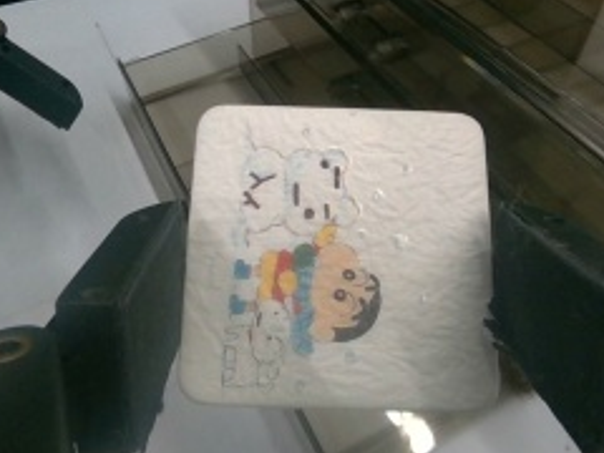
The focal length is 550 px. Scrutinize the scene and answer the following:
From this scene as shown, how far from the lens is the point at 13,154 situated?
27.7 centimetres

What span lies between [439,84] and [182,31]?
221 millimetres

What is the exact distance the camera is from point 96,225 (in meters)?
0.25

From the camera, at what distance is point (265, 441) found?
191mm

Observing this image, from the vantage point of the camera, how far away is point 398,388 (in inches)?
3.51

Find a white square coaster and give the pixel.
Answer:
[338, 255]

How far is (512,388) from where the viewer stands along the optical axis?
0.20 m

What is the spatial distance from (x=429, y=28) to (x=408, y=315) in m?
0.12

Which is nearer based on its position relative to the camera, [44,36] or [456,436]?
[456,436]

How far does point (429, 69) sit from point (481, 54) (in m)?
0.02

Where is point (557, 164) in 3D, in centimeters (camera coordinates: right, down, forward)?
(6.6, -1.6, 14.3)

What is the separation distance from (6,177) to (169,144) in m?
0.08

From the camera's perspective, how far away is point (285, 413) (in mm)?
197

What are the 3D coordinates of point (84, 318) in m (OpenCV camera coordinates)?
(-0.027, 0.011, 0.067)

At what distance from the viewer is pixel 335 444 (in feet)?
0.62

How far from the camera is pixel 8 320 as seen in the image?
22.0cm

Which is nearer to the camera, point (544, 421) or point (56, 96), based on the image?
point (544, 421)

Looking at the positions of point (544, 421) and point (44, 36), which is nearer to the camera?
point (544, 421)
